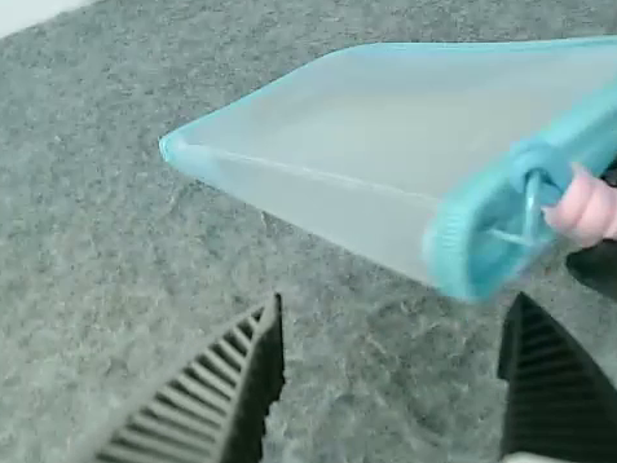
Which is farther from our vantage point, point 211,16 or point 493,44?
point 211,16

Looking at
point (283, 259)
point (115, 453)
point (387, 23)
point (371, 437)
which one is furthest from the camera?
point (387, 23)

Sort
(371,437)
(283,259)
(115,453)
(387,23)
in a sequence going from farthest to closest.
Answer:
(387,23) > (283,259) > (371,437) > (115,453)

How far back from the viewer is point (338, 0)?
14.13 inches

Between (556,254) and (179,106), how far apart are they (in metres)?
0.220

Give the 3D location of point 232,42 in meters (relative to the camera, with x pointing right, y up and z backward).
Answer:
(-0.047, 0.116, -0.358)

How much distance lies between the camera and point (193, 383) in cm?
9.9

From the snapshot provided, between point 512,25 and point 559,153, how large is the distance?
224mm

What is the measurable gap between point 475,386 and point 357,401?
0.161 feet

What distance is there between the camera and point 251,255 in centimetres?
28.6

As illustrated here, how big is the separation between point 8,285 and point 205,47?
0.174 m

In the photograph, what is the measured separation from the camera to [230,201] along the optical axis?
303mm

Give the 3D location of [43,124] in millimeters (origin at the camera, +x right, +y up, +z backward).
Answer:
(-155, 63, -351)

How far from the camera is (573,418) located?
0.085 m

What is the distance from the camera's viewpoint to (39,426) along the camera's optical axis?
0.263 meters

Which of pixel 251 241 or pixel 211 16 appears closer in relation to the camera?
pixel 251 241

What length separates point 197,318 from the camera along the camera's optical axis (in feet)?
0.902

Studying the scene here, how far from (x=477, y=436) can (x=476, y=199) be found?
0.133m

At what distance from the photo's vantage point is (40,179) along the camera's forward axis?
331 mm

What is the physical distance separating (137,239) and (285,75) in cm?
12.4

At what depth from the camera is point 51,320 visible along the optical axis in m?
0.288

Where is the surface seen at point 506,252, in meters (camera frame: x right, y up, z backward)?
(0.048, -0.005, -0.140)
